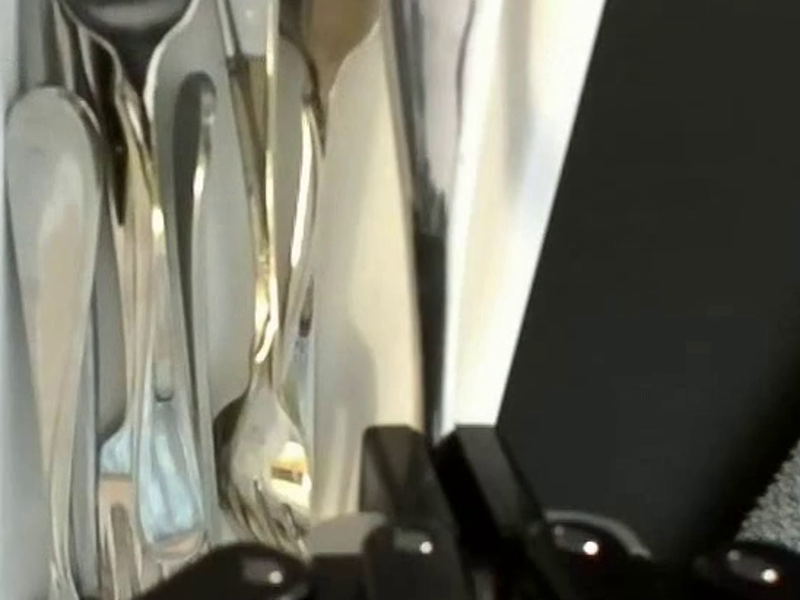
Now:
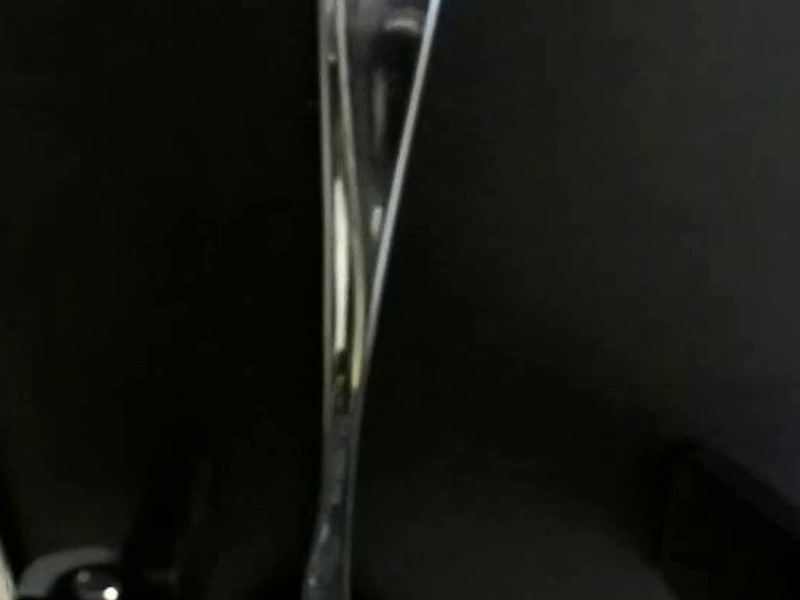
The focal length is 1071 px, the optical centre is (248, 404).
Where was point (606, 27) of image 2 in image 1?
out of view
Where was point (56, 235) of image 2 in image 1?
out of view
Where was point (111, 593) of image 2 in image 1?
on the gripper
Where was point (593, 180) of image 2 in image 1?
out of view
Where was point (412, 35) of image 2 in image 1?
out of view
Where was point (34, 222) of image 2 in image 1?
out of view
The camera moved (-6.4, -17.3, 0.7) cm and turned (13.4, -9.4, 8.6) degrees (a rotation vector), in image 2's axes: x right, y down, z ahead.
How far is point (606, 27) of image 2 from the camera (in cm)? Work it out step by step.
In image 1: out of view, so can't triangulate
Depth by eye ≈ 14.2 cm
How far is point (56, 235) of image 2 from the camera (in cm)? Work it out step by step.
In image 1: out of view, so can't triangulate
Depth by eye ≈ 14.9 cm
